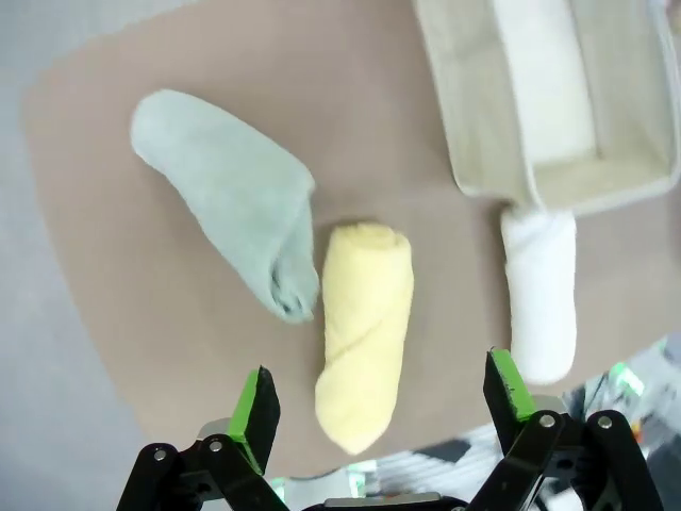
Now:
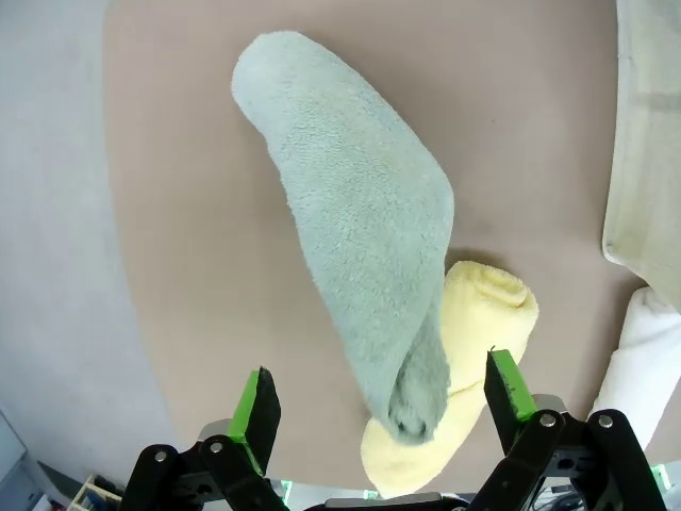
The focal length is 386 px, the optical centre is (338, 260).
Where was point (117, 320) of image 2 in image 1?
[83, 405]
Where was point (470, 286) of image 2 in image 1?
[348, 242]
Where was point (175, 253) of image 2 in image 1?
[117, 292]
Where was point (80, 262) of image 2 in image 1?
[33, 357]
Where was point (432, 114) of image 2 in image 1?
[285, 123]
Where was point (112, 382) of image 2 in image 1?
[96, 468]
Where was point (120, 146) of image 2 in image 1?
[54, 214]
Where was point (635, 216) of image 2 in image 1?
[470, 149]
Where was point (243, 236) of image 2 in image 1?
[167, 261]
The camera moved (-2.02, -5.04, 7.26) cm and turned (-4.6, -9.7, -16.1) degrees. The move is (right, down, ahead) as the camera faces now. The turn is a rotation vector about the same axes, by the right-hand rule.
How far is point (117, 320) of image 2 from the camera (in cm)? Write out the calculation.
Same point in image 1: (83, 405)
Lens distortion: too large to triangulate
Depth ≈ 155.6 cm
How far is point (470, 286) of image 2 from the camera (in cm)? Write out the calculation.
Same point in image 1: (348, 242)
Lens distortion: small
With the camera's turn undone = (348, 242) rotated by (4.6, 9.7, 16.1) degrees = (423, 223)
Shift in y = 223 - 286 = -63 px
Pixels from centre = 223 - 260 = -37 px
Depth = (focal length × move down - pixels from centre × move ahead) / shift = (386 × (-5.04) - (-37) × 7.26) / (-63) = (-1945.44 - (-268.62)) / (-63) = -1676.82 / (-63) = 26.6 cm
